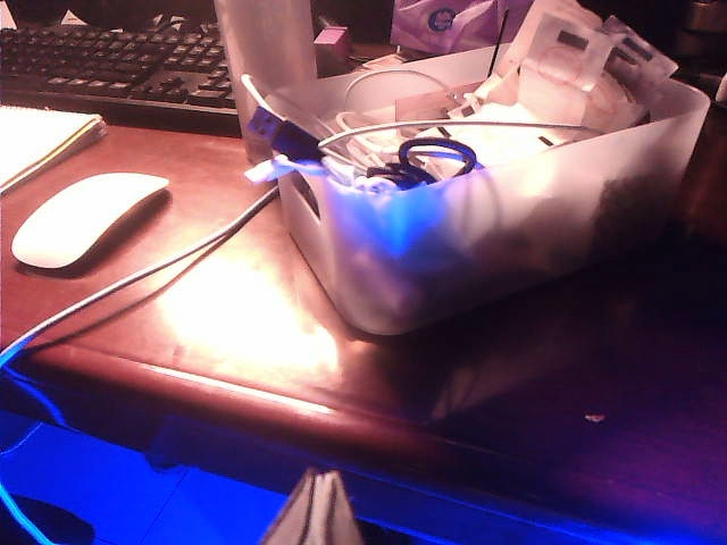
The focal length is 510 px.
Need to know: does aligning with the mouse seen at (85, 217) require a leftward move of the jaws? Yes
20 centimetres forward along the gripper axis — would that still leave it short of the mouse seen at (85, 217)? Yes
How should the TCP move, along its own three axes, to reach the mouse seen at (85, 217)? Left 18.3 centimetres / down 5.4 centimetres / forward 25.2 centimetres
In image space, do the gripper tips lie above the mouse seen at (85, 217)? No
